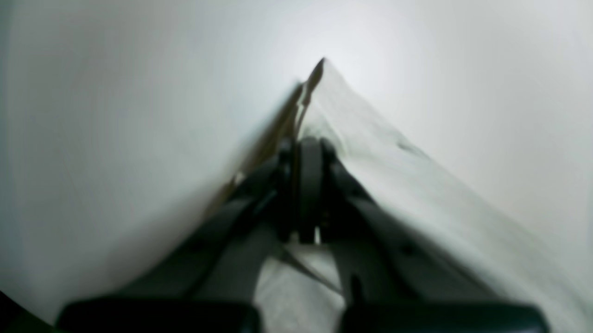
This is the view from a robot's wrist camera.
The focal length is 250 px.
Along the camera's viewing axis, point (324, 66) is 164 millimetres out.
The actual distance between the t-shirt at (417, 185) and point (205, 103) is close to 148 millimetres.
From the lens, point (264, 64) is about 157 millimetres away.
